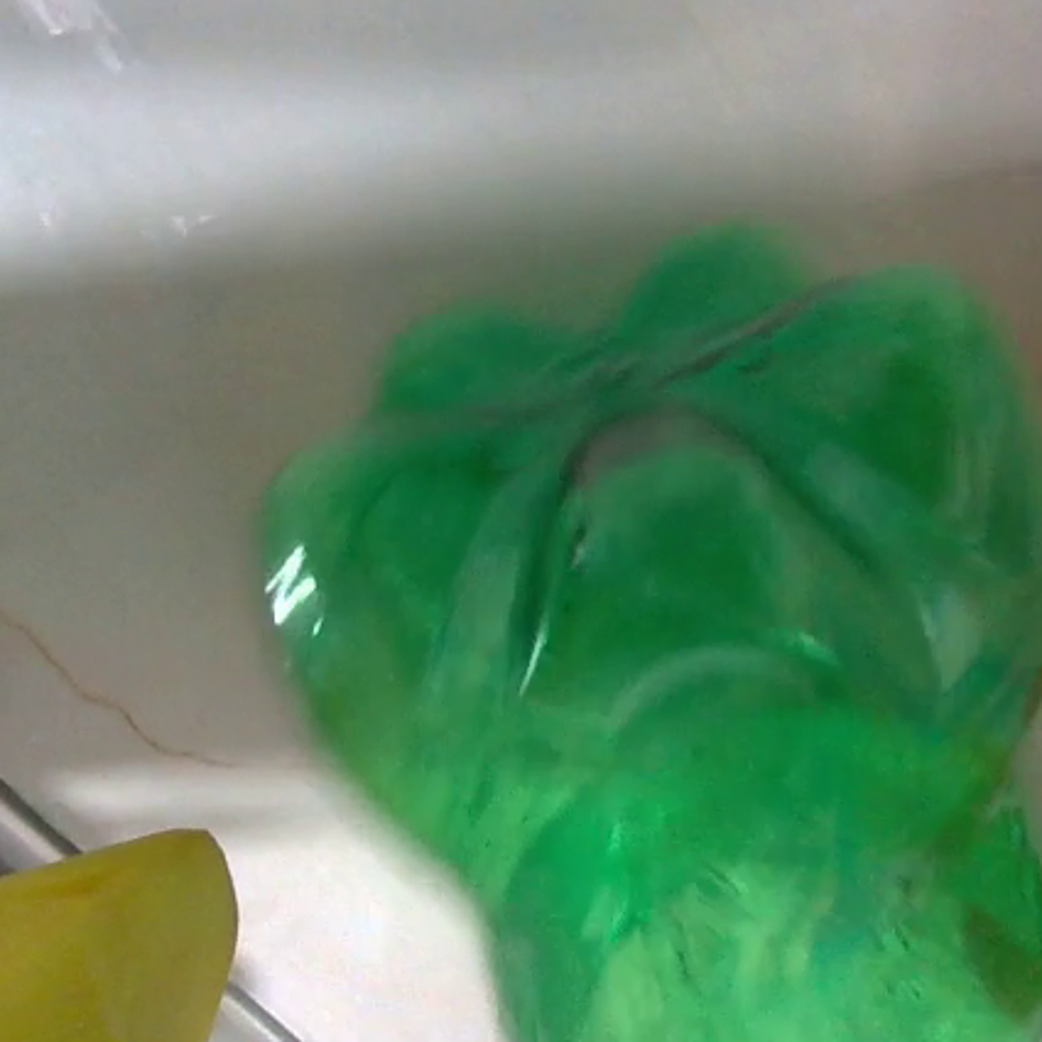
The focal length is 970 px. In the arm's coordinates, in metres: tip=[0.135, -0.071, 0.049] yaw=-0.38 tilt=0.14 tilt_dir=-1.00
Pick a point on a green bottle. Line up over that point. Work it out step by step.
Green bottle: at (692, 734)
Going straight down, the gripper lands at: (635, 867)
Offset right in the picture ~ 0.007 m
Offset up in the picture ~ 0.012 m
Picture right, in the arm's axes = (cos(yaw), sin(yaw)) = (cos(-0.38), sin(-0.38)) = (0.929, -0.371)
Picture up, in the arm's axes = (-sin(yaw), cos(yaw)) = (0.371, 0.929)
Move = offset right * picture right + offset up * picture up = 0.007 * (0.929, -0.371) + 0.012 * (0.371, 0.929) = (0.011, 0.009) m
Goal = tip + move = (0.135, -0.071) + (0.011, 0.009) = (0.146, -0.062) m
Distance to move = sqrt(0.011**2 + 0.009**2) = 0.014 m
Already lined up (within 0.02 m)? 0.014 < 0.02, so yes
